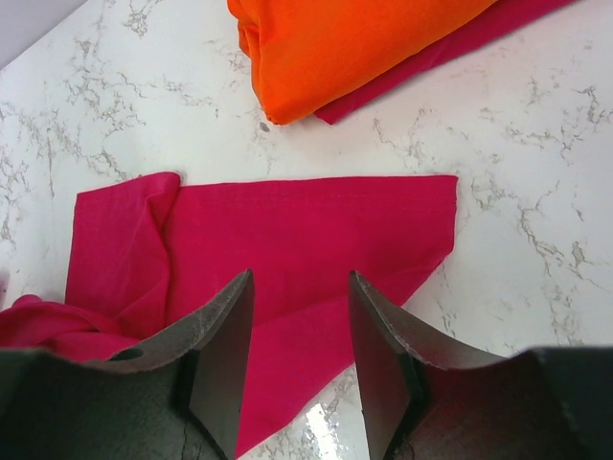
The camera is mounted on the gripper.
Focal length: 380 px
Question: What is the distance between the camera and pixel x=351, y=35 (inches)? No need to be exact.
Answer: 9 inches

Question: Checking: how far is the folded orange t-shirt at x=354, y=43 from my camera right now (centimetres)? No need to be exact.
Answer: 23 centimetres

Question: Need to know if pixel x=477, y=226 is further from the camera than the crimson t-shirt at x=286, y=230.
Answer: no

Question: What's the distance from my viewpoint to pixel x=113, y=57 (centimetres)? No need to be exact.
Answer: 42 centimetres

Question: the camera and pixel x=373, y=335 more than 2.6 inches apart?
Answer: yes

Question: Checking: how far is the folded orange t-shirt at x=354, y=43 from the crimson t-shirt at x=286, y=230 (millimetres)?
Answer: 127 millimetres

